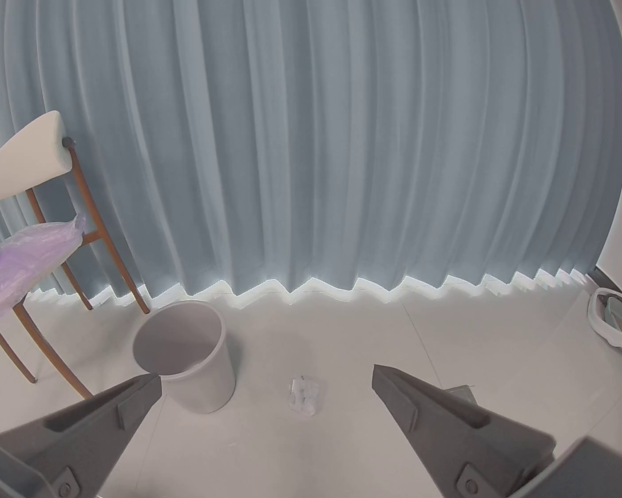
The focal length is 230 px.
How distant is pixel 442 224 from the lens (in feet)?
2.577

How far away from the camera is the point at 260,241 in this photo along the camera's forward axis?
0.801m

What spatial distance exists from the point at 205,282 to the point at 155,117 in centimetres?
63.5

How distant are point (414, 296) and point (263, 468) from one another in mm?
803

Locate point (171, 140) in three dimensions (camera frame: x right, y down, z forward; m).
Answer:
(-0.413, -0.342, 0.586)

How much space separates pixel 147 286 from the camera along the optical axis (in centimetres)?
78.0

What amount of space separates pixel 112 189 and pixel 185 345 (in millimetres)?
580

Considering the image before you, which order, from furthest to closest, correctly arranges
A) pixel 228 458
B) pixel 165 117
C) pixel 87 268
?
pixel 87 268, pixel 165 117, pixel 228 458

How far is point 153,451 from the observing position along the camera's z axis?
12.96 inches

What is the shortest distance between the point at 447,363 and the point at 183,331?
805 millimetres

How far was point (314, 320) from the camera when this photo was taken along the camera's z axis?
0.781 metres

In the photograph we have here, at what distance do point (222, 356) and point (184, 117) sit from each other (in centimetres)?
67.1

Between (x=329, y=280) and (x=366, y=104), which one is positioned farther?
(x=329, y=280)

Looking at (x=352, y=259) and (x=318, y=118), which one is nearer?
(x=318, y=118)

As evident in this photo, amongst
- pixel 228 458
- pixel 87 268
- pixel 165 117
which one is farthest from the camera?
pixel 87 268

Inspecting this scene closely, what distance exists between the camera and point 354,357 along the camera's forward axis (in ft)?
2.157

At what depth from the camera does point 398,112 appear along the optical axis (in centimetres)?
59.4

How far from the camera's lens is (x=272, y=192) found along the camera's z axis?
2.261 feet

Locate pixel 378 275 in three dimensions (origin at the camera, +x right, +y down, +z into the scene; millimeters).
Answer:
(263, 99, 888)

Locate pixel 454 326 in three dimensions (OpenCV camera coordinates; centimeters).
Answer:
(54.7, 27.6, 78.1)

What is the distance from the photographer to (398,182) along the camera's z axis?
698 mm

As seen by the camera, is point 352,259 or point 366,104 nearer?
point 366,104

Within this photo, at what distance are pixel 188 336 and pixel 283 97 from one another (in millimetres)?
696
